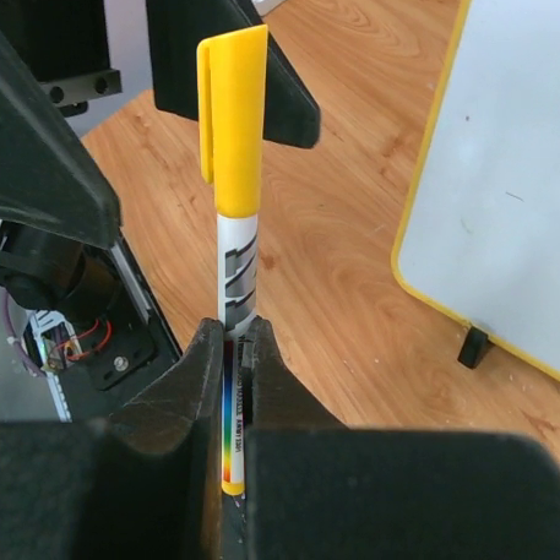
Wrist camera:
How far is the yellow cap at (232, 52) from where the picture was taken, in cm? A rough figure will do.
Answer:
I'd estimate 11 cm.
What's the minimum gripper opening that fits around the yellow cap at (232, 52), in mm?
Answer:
It measures about 14 mm.
